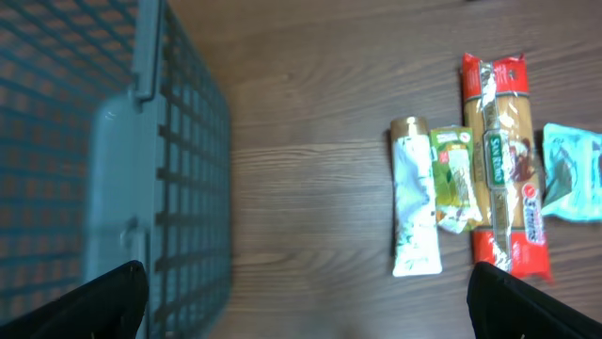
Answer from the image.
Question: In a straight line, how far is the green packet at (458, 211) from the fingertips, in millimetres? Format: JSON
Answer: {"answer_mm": 356}

